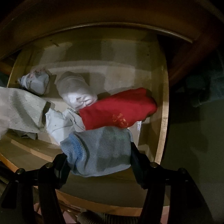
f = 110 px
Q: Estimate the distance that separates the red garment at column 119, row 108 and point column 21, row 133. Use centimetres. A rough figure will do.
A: 24
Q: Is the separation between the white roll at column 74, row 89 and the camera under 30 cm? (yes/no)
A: Yes.
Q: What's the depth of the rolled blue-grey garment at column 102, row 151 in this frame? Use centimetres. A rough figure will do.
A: 10
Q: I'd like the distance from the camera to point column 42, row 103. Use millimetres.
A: 194
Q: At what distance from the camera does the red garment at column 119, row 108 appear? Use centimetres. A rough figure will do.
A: 17
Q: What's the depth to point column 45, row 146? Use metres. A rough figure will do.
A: 0.18
